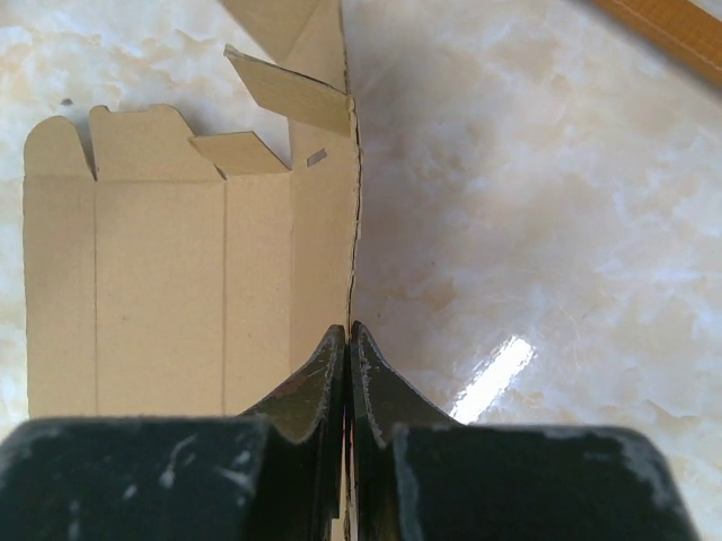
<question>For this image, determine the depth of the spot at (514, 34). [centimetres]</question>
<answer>24.1 centimetres</answer>
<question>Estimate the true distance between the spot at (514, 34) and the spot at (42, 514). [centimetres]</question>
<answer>27.9 centimetres</answer>
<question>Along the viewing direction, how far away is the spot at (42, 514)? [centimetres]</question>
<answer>2.9 centimetres</answer>
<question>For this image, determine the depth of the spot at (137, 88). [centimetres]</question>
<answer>27.9 centimetres</answer>
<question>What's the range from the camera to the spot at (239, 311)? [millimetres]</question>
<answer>274 millimetres</answer>
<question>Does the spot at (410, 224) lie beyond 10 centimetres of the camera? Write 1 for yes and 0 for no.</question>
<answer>1</answer>
